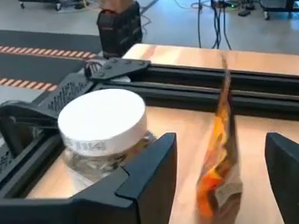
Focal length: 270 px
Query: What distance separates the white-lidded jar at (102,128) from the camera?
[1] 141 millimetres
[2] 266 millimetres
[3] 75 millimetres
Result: 1
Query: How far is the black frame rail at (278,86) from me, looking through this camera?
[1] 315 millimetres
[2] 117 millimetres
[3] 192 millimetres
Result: 1
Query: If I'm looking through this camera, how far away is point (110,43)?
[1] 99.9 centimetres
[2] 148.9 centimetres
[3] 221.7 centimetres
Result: 3
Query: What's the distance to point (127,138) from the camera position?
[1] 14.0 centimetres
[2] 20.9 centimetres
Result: 1
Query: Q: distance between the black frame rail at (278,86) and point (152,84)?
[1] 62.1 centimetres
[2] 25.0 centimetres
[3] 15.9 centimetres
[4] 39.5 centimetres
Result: 3
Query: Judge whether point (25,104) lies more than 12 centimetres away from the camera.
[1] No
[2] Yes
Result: 2
